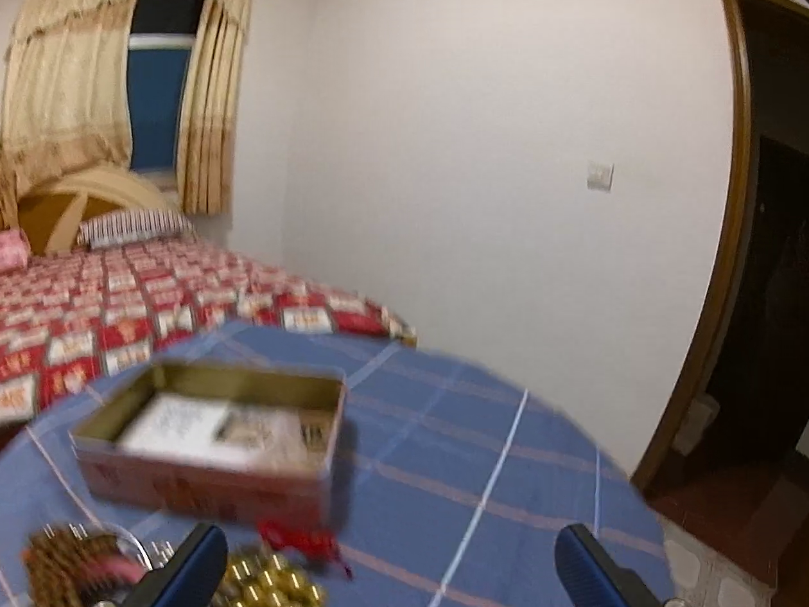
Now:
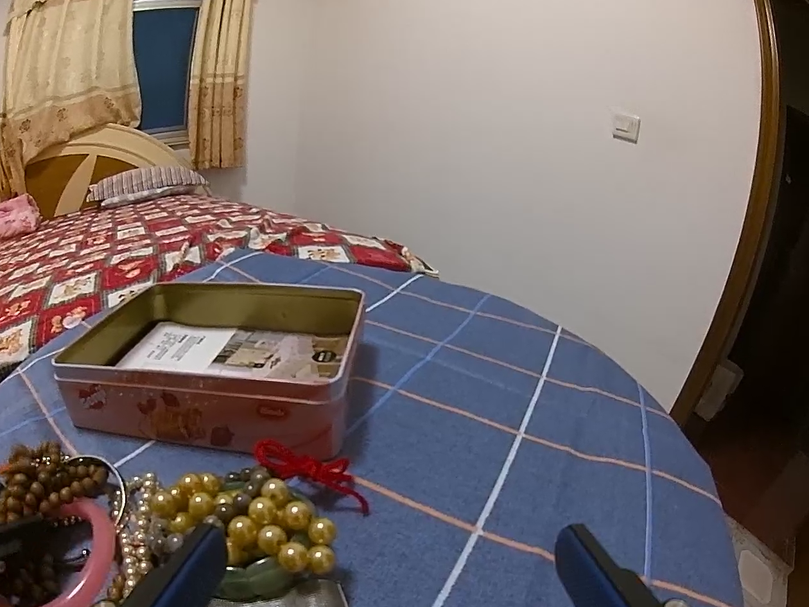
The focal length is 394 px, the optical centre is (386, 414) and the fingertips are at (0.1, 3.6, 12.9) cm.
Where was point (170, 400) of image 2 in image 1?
[182, 483]
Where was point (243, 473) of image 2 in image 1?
[250, 547]
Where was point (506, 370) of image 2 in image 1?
[473, 443]
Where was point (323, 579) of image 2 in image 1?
out of view
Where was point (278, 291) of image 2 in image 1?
[268, 370]
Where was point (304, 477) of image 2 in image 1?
[298, 547]
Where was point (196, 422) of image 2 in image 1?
[204, 499]
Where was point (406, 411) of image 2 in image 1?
[383, 484]
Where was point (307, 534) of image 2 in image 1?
[304, 596]
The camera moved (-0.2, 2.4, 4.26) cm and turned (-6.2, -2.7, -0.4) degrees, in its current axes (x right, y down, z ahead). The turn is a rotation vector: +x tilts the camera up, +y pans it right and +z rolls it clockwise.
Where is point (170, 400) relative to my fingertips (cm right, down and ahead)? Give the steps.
Match in image 1: (182, 483)
Lens distortion: large, but it has little effect on this depth
Corrected for the turn = (182, 483) rotated by (6.2, 2.7, 0.4) degrees = (207, 437)
Shift in x = 207 − 170 = 37 px
Pixels from centre = 207 − 386 = -179 px
Depth = (focal length × move right − pixels from centre × move ahead) ÷ shift = (394 × (-0.2) − (-179) × 4.26) ÷ 37 = (-78.8 − (-762.54)) ÷ 37 = 683.74 ÷ 37 = 18.5 cm
Right of the camera ≈ -11.4 cm
Down from the camera ≈ -0.8 cm
From the fingertips = (right, down, depth) − fingertips = (-11.4, -0.8, 18.5) − (0.1, 3.6, 12.9) = (-11.5, -4.4, 5.6) cm
If I closed now, would that point be between the fingertips? no
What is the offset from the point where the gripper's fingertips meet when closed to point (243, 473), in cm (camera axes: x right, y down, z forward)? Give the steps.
Match in image 1: (250, 547)
Lens distortion: too large to triangulate
Depth ≈ 16.7 cm
Right of the camera ≈ -6.5 cm
Down from the camera ≈ 2.6 cm
From the fingertips = (right, down, depth) − fingertips = (-6.5, 2.6, 16.7) − (0.1, 3.6, 12.9) = (-6.6, -1.0, 3.8) cm
If I closed now, would that point be between the fingertips? no
